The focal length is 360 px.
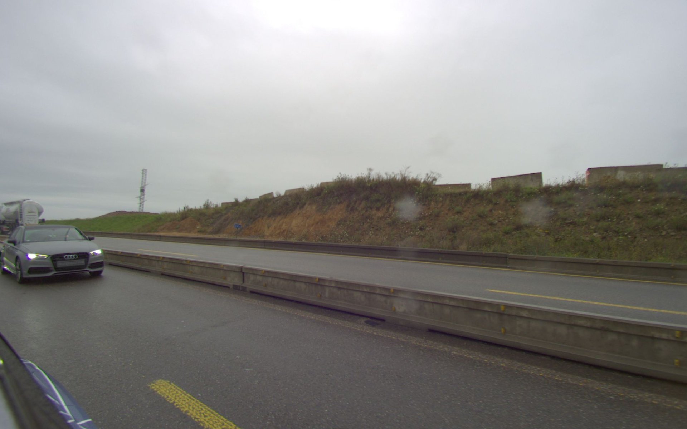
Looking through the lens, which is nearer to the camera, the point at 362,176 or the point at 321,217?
the point at 321,217

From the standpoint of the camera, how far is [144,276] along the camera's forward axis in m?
9.89

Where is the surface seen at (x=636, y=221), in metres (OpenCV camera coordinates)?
(11.99, 0.30, 14.35)

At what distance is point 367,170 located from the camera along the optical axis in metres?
24.3

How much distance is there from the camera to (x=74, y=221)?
64.2 m

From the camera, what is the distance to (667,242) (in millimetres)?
12446

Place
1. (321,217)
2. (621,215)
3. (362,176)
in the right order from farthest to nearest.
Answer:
1. (362,176)
2. (321,217)
3. (621,215)

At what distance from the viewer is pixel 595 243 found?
1335cm

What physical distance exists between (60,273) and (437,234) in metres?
15.0

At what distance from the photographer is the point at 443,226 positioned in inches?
735

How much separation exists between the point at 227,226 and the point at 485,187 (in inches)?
1076

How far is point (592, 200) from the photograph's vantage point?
16128 mm

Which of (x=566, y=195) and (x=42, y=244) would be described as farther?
(x=566, y=195)

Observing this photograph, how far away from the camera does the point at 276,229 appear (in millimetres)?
29783

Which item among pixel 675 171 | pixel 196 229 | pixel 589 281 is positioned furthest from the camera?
pixel 196 229

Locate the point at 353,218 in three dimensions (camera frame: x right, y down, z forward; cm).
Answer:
(101, 32, 2315)

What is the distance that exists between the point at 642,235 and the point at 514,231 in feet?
14.8

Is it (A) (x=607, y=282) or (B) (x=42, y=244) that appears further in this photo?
(B) (x=42, y=244)

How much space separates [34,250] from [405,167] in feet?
66.6

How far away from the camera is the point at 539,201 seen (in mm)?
17422

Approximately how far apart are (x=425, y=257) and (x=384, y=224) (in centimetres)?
830

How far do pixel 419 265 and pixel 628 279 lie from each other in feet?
17.7

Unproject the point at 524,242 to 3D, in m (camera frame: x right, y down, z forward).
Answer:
(7.10, 1.09, 13.63)
